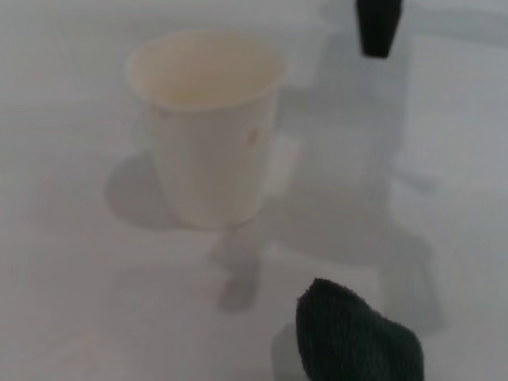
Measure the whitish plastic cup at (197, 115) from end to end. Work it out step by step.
Real size ≈ 9.3 cm
Endpoints: (182, 218), (210, 30)
Size in pixels = √((210 - 182)² + (218 - 30)²) = 190 px
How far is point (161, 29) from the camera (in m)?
0.45
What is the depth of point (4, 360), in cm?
23.3
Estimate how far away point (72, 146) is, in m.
0.34
